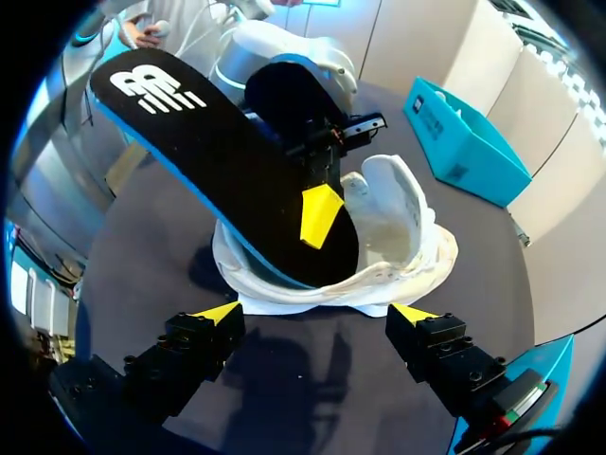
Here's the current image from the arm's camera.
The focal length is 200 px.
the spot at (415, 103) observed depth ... 44.8 centimetres.
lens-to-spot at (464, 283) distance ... 25.4 centimetres.
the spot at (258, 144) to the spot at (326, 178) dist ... 5.1 centimetres.
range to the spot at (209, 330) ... 7.1 centimetres.
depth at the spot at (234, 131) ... 9.1 centimetres.
